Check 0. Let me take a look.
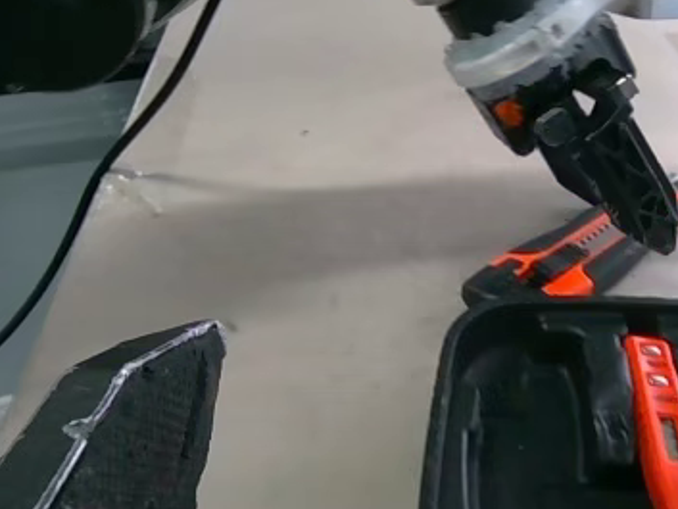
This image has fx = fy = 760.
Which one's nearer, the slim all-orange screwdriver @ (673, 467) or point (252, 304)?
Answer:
the slim all-orange screwdriver @ (673, 467)
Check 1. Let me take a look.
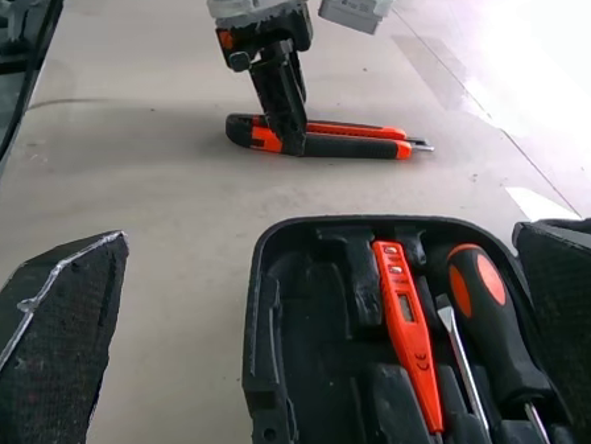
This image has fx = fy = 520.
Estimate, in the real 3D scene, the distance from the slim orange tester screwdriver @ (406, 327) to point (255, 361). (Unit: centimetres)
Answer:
6.9 centimetres
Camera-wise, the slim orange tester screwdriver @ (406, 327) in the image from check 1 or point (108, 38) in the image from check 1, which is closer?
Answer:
the slim orange tester screwdriver @ (406, 327) in the image from check 1
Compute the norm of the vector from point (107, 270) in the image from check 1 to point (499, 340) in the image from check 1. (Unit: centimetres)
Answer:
18.8 centimetres
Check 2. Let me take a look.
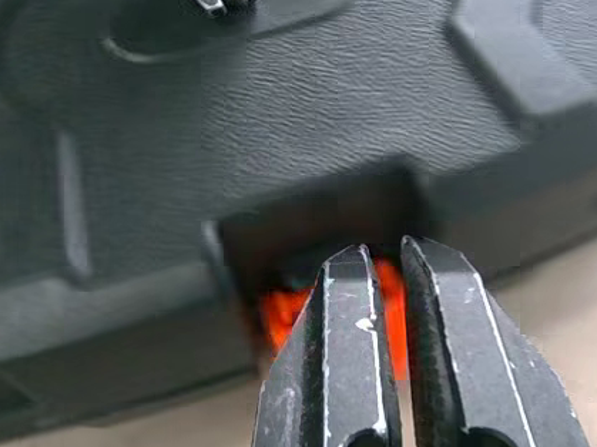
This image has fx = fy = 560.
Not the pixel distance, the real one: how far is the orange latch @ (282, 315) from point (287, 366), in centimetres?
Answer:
4.5 centimetres
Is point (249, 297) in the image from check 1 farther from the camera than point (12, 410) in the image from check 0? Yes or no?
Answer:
no
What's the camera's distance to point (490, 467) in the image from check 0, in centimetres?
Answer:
22.9 centimetres
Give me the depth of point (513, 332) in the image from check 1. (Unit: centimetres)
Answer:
23.3 centimetres
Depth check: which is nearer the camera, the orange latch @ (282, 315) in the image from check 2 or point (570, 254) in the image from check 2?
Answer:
the orange latch @ (282, 315) in the image from check 2
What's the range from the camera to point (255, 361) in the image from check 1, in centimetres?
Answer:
21.9 centimetres
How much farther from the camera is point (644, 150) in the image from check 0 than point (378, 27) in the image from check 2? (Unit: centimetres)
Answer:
16.4 centimetres
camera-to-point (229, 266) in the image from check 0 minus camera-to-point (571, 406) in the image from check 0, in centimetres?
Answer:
8.3 centimetres
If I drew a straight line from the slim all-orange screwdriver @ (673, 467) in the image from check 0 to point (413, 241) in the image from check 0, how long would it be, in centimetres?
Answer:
15.3 centimetres
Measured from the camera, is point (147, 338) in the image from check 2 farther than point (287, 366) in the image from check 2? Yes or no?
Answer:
yes
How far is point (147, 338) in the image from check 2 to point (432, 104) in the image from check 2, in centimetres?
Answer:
6.8 centimetres
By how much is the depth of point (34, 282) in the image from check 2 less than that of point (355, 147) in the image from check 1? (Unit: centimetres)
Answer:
25.8 centimetres
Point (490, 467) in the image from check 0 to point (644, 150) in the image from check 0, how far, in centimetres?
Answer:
13.8 centimetres
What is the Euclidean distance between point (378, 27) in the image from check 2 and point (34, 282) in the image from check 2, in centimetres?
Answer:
8.3 centimetres
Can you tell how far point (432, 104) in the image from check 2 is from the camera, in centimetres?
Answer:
10.7 centimetres
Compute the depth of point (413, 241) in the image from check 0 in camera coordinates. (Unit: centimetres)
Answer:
33.1 centimetres
